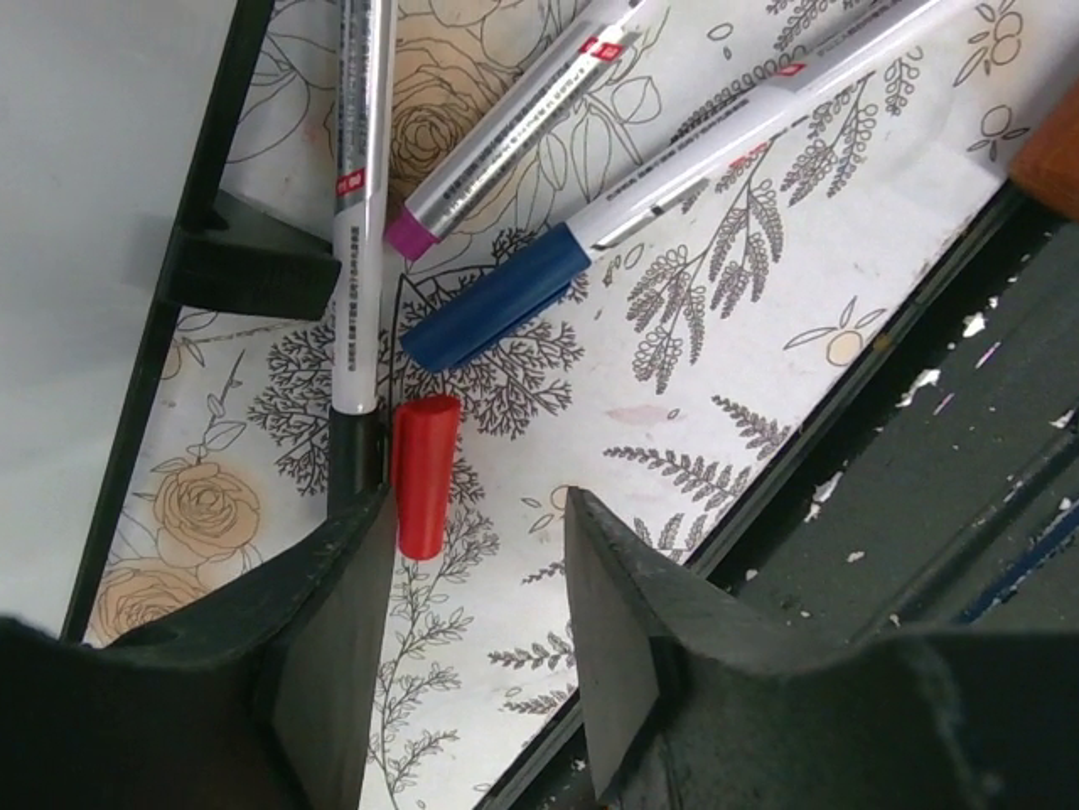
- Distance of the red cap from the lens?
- 160 millimeters.
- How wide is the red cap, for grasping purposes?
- 14 millimeters.
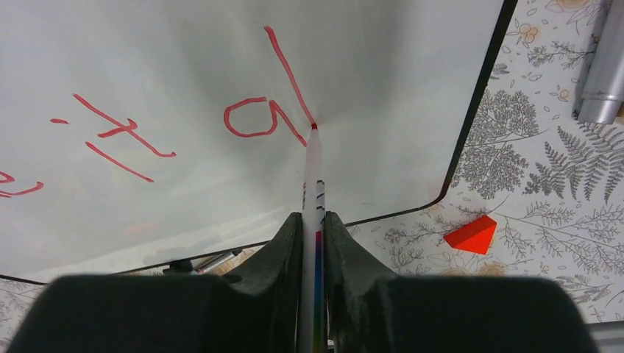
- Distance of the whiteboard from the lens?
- 203 millimeters.
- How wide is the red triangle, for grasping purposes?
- 40 millimeters.
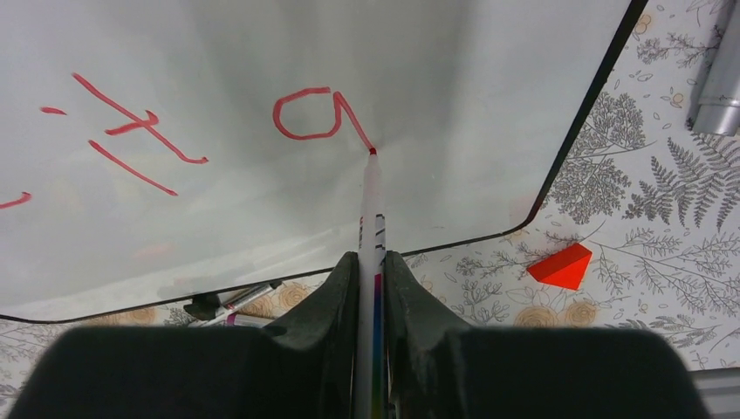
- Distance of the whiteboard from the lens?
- 133 millimeters.
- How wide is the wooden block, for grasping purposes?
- 40 millimeters.
